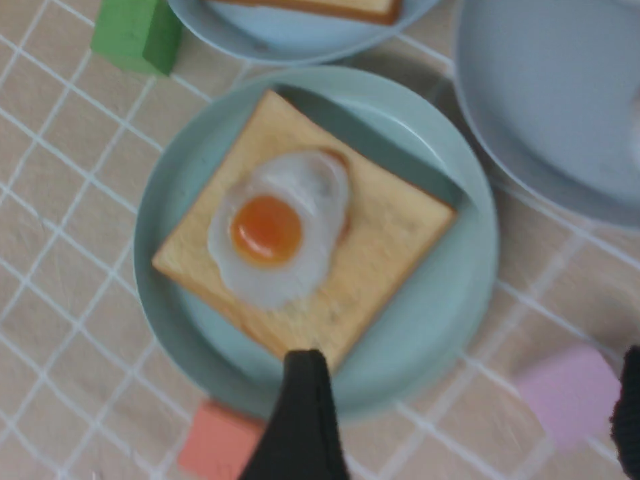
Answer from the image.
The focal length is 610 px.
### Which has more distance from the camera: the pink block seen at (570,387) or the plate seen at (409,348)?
plate

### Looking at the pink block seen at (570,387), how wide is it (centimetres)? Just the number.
3.5

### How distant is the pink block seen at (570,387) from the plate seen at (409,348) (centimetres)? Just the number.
7.2

